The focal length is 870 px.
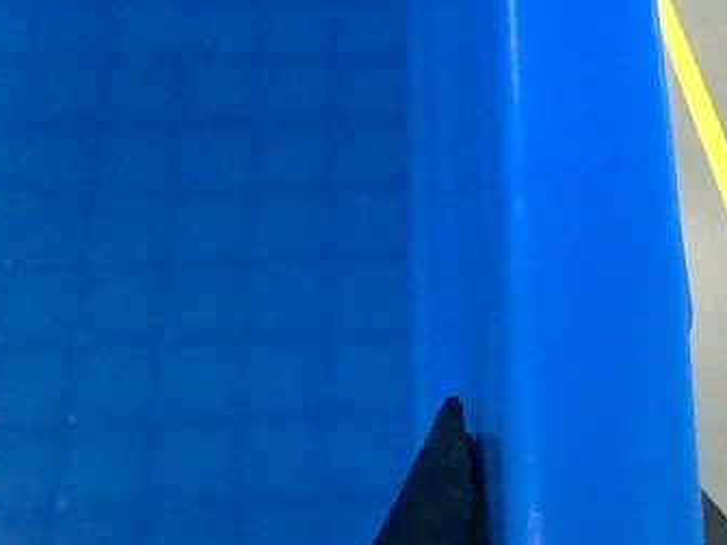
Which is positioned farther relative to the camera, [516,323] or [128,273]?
[128,273]

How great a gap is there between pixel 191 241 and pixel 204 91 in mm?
44

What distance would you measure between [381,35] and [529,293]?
19.8 cm

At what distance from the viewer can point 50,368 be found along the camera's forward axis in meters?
0.233

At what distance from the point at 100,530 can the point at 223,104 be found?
11.5cm

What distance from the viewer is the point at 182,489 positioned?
221 millimetres

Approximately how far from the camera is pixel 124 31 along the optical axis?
25.8 centimetres

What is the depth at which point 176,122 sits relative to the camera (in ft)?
0.815

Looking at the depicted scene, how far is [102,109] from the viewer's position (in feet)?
0.826

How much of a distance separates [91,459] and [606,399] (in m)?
0.182

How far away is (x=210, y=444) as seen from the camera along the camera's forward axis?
0.223m

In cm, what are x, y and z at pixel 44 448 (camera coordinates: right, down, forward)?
(-7.7, 4.3, 22.7)

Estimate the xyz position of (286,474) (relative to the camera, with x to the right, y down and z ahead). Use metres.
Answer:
(-0.018, 0.050, 0.221)

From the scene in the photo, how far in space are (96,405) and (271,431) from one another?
0.146 feet

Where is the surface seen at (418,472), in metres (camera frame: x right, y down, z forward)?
(0.005, 0.018, 0.079)

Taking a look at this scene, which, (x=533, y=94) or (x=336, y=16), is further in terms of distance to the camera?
(x=336, y=16)

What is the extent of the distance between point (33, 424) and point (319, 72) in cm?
11.9

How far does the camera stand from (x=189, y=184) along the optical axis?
24.3 centimetres

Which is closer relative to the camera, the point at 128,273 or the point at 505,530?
the point at 505,530

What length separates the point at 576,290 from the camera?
0.230 feet

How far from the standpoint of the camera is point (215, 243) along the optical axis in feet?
0.780
